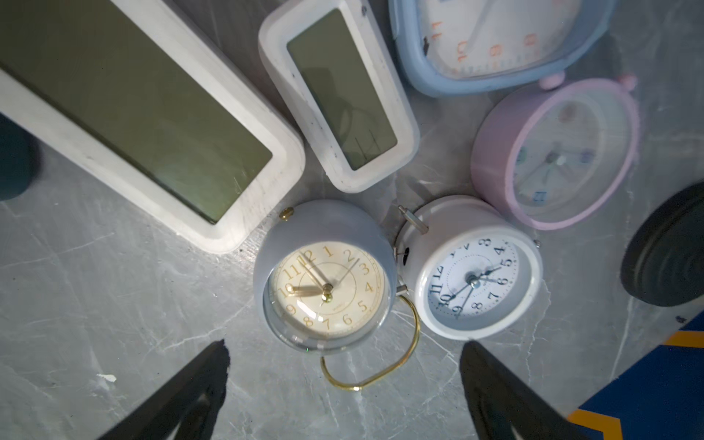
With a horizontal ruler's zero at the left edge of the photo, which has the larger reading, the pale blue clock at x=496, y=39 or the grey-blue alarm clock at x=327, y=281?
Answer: The pale blue clock
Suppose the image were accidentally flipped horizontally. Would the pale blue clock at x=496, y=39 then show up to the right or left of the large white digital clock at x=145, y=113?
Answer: Left
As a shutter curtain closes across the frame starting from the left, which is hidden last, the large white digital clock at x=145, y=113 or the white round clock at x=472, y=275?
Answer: The white round clock
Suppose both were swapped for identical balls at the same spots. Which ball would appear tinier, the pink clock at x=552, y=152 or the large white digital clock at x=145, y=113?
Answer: The pink clock
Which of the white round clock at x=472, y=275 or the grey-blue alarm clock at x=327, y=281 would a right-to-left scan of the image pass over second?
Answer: The grey-blue alarm clock
